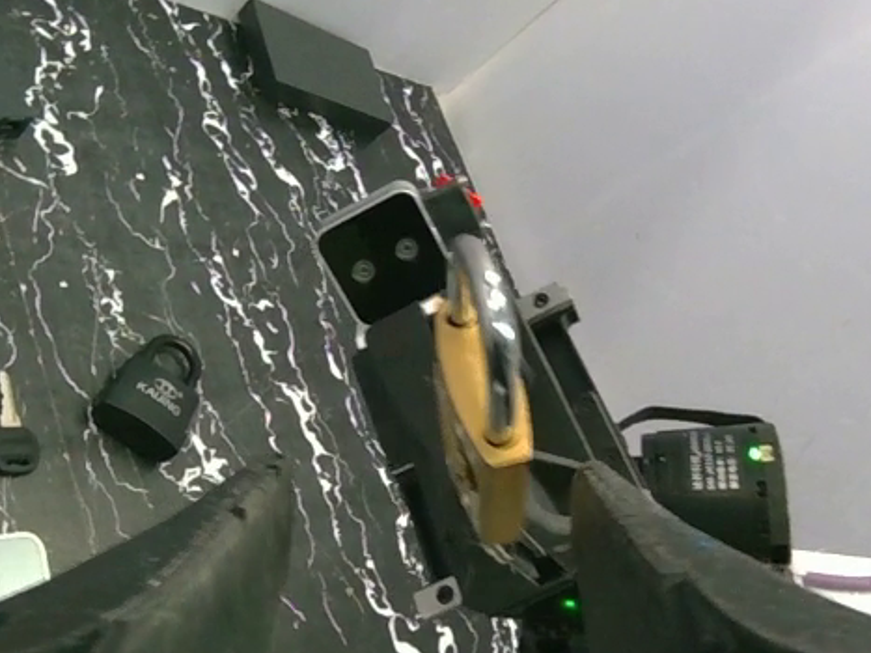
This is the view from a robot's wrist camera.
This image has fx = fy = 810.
If the key @ (10, 430) tows the brass padlock @ (485, 411) behind it, which way is the pair heading in the image, left or right?
Answer:
Left
To slide the black padlock @ (150, 394) away from the centre of the photo, which side of it should you push on, left or right?
Answer:
Right
Which of the two gets the smaller horizontal pixel coordinate, the black padlock @ (150, 394) or the brass padlock @ (485, 411)?
Answer:
The black padlock
